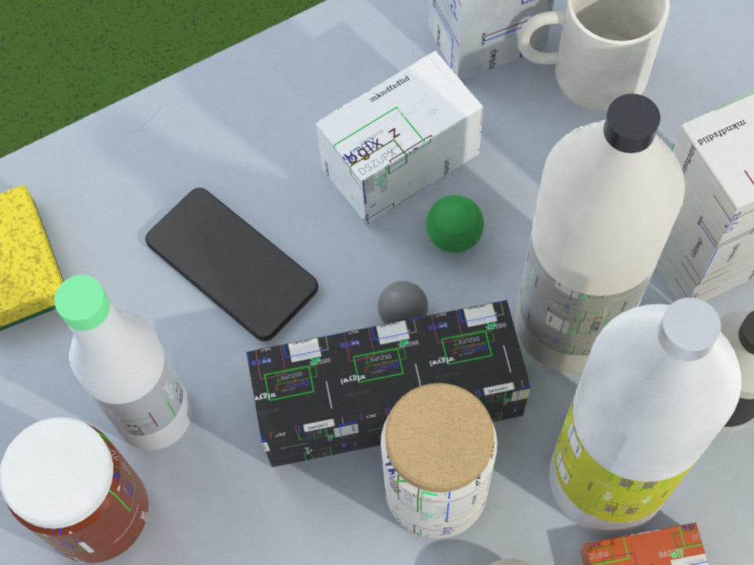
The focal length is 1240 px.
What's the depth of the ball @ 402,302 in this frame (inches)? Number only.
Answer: 37.4
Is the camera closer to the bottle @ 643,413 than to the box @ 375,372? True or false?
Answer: True
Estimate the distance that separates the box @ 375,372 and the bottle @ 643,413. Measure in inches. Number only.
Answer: 10.0
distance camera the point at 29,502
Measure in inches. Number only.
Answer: 31.9
